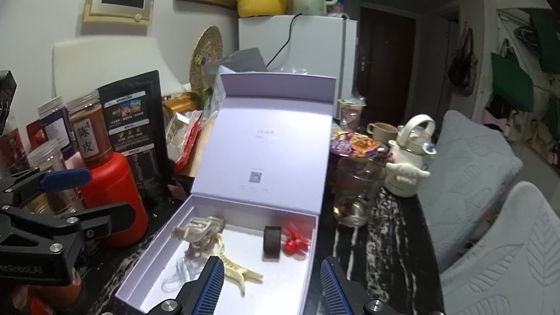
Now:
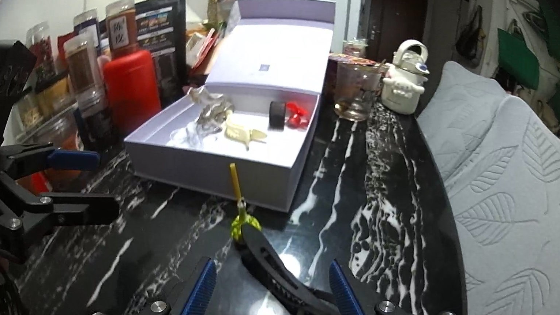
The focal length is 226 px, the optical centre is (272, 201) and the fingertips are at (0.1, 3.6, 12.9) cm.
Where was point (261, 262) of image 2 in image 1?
out of view
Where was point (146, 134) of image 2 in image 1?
[133, 284]
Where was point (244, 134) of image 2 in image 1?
[238, 276]
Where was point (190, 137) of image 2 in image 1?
[180, 274]
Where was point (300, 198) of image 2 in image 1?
out of view
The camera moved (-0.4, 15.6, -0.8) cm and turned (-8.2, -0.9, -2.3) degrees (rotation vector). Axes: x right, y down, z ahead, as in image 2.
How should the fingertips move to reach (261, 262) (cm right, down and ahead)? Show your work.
Match in image 1: out of view, so can't triangulate
Depth ≈ 16.9 cm
Right of the camera ≈ -0.9 cm
Down from the camera ≈ 4.7 cm
From the fingertips = (right, down, depth) - fingertips = (-0.9, 4.7, 16.9) - (0.1, 3.6, 12.9) = (-1.0, 1.1, 4.0) cm
Between the fingers? no
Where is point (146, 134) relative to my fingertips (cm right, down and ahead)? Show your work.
Match in image 1: (133, 284)
Lens distortion: too large to triangulate
Depth ≈ 27.5 cm
Right of the camera ≈ -17.9 cm
Down from the camera ≈ -9.5 cm
From the fingertips = (right, down, depth) - fingertips = (-17.9, -9.5, 27.5) - (0.1, 3.6, 12.9) = (-18.0, -13.1, 14.6) cm
Between the fingers? no
